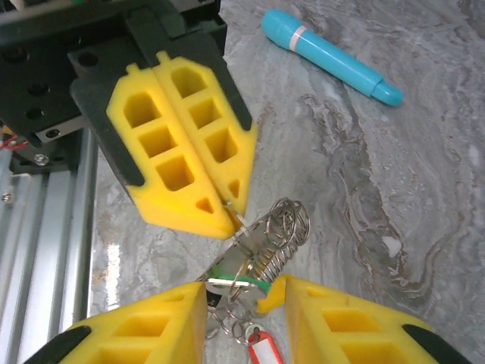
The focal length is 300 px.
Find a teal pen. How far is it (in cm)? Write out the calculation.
Pixel: (282, 26)
Endpoints: (264, 16), (397, 105)
Apparent size = √((397 - 264)² + (105 - 16)²) = 160 px
True size ≈ 23.4 cm
Depth = focal length × true size / apparent size = 300 × 23.4 / 160 = 43.9 cm
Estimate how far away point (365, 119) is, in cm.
38.8
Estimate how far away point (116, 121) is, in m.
0.092
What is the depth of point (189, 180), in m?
0.107
